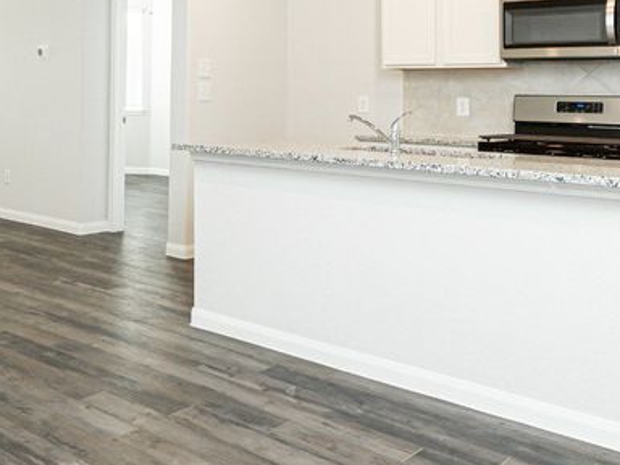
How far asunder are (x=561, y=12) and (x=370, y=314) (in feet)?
8.16

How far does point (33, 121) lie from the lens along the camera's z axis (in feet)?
21.1

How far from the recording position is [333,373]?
3348 millimetres

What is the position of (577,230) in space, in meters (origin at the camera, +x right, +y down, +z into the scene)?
(0.84, -0.02, 2.87)

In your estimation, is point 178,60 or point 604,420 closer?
point 604,420

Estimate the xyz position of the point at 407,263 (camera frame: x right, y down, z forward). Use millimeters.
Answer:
(344, 113, 3198)

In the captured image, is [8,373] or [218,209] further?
[218,209]

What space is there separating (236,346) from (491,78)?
2.86 metres

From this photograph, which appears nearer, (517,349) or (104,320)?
(517,349)

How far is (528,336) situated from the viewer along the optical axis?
3.00 m

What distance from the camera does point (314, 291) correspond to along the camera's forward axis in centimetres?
345

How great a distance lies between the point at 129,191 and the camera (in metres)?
9.31

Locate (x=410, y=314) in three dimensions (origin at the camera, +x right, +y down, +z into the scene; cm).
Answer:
(35, 31, 322)

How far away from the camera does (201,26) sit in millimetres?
5458

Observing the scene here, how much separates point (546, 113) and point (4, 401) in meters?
3.79

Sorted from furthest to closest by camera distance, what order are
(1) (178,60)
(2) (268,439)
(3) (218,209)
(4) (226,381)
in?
(1) (178,60)
(3) (218,209)
(4) (226,381)
(2) (268,439)

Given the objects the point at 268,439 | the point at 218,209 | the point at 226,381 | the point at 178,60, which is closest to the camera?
the point at 268,439

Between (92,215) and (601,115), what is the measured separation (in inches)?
146

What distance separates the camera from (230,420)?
2.77 meters

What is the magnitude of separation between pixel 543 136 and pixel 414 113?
92 centimetres

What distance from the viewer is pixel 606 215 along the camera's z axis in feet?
9.24

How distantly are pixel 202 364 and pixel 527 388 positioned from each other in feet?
3.98

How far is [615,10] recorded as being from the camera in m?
4.62
